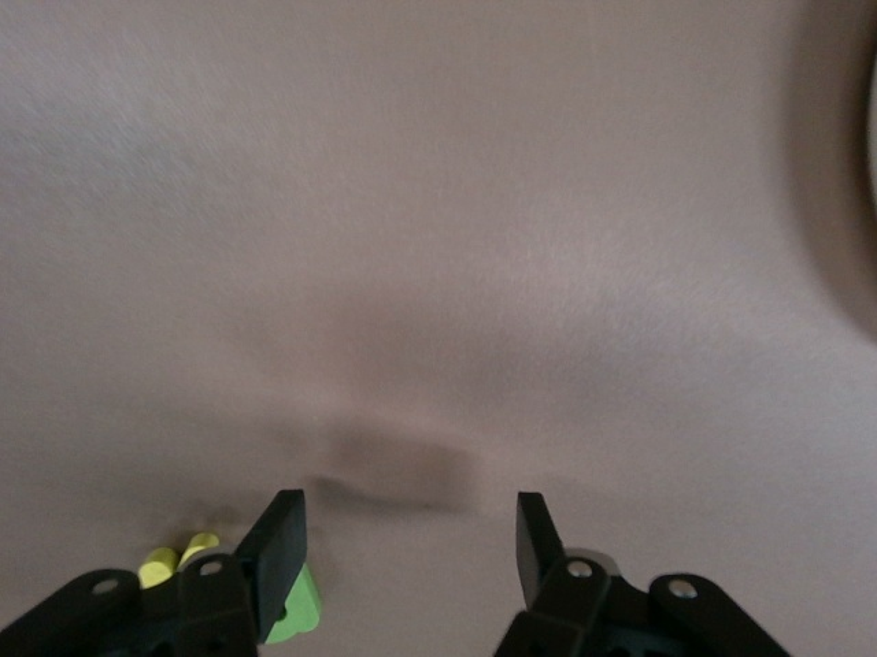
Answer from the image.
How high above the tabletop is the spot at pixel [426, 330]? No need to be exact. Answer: about 0 centimeters
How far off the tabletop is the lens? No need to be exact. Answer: about 16 centimeters
